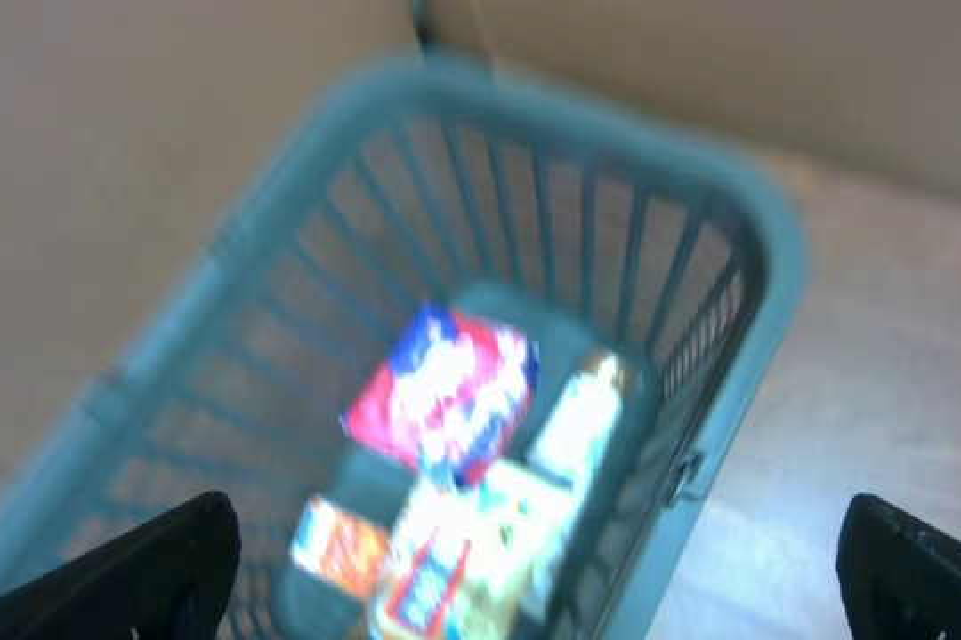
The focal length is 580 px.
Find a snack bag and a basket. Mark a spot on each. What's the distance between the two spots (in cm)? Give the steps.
Snack bag: at (438, 409), depth ≈ 46.1 cm
Basket: at (481, 194), depth ≈ 44.0 cm
Difference across the image ≈ 17.1 cm
Depth difference = 46.1 - 44.0 = 2.1 cm
Straight-line distance = sqrt(difference across the image^2 + depth difference^2) = sqrt(17.1^2 + 2.1^2) = 17.2 cm
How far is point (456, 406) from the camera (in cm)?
45.9
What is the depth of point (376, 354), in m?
0.498
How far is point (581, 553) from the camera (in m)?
0.467
